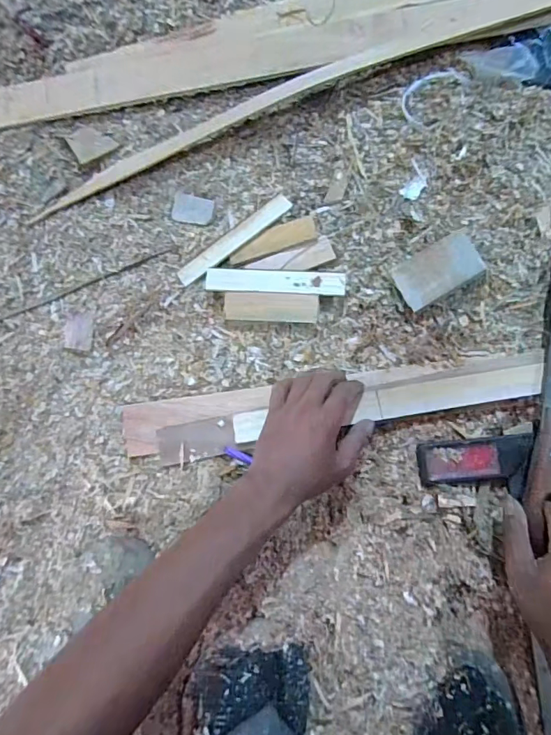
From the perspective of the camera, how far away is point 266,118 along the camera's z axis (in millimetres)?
545

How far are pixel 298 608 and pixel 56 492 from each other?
0.28 meters

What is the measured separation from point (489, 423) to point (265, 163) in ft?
1.29

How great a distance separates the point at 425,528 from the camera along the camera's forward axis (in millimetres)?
452

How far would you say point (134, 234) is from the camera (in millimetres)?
534

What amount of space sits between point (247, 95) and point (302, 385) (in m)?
0.37

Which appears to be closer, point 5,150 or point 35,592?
point 35,592

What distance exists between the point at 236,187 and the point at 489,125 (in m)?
0.30

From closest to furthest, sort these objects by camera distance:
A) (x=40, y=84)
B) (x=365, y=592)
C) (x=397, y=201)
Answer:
(x=365, y=592)
(x=397, y=201)
(x=40, y=84)

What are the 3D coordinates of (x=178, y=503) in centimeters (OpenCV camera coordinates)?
(-9.7, 13.5, 44.5)

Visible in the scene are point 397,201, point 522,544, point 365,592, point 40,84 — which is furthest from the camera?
point 40,84

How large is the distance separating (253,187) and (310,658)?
1.682ft

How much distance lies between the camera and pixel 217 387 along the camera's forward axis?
499 mm

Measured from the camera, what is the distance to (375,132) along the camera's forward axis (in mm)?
532

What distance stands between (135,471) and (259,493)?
16.0 cm

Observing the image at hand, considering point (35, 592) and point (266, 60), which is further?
point (266, 60)

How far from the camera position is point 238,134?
549 millimetres

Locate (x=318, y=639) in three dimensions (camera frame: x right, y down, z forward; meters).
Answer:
(0.042, 0.268, 0.442)

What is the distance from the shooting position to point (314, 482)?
403 mm

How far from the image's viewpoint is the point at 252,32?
0.55 metres

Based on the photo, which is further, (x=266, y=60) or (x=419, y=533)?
(x=266, y=60)

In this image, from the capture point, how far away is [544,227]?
0.49 meters

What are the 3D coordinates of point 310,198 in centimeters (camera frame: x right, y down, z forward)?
(4.1, -19.7, 52.3)
